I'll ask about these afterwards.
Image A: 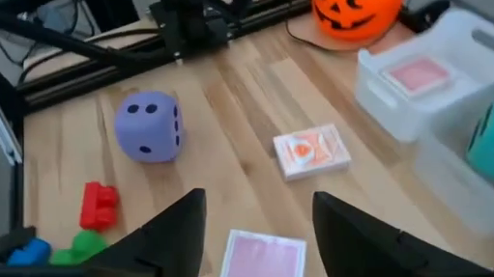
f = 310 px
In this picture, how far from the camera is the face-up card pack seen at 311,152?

44.0 cm

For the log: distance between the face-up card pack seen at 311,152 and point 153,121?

22.1 cm

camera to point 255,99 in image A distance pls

53.6 cm

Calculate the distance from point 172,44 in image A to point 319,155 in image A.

35.9 cm

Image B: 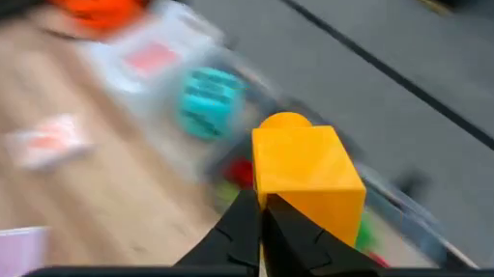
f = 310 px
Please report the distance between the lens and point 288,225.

7.7 cm

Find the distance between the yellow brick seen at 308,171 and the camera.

10.7 cm

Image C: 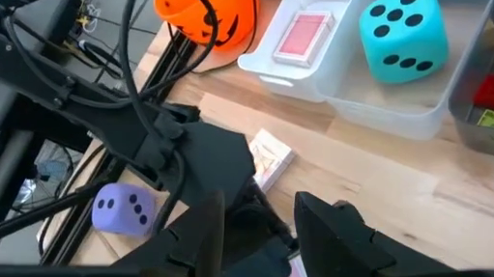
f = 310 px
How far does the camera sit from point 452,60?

39.6 cm

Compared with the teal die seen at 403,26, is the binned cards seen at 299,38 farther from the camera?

yes

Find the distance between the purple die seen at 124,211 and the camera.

51.1 cm

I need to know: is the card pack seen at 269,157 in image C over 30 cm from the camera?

yes

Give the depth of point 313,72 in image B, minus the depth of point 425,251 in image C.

157.0 cm

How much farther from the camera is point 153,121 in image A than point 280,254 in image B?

34.3 cm

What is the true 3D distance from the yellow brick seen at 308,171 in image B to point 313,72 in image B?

188.0 cm

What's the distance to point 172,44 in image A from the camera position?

60.3 cm

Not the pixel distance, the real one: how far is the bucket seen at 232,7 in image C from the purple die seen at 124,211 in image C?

39.0 cm

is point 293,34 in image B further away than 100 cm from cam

yes

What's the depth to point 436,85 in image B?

198.8 cm

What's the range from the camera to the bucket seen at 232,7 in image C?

54.3 cm

